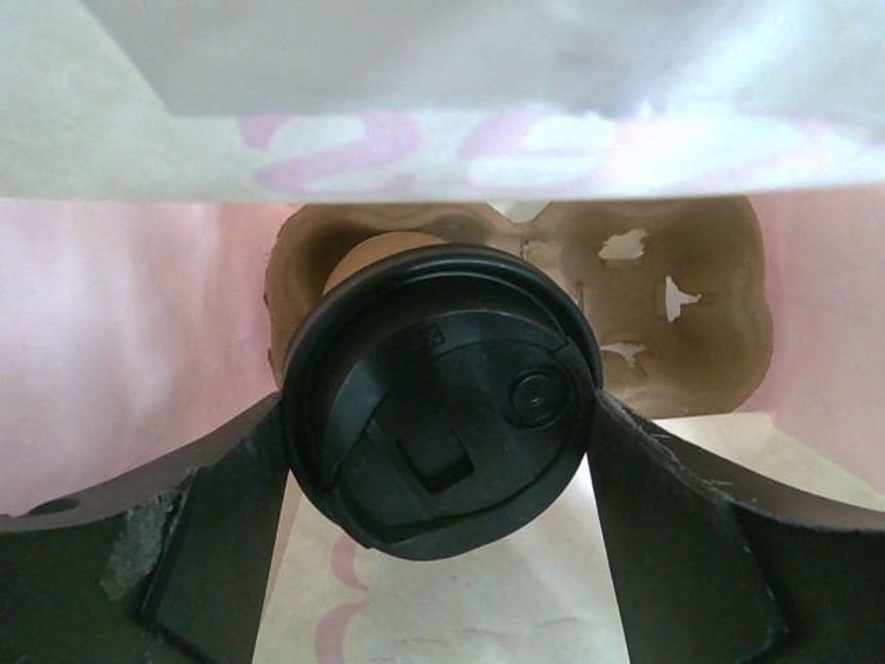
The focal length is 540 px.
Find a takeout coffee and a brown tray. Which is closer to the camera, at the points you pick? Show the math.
Takeout coffee: at (443, 401), depth ≈ 13.3 cm
Brown tray: at (678, 318), depth ≈ 27.6 cm
Comparison: 13.3 < 27.6
Answer: takeout coffee
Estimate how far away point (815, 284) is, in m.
0.28
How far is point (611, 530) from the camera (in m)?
0.12
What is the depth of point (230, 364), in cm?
27.4
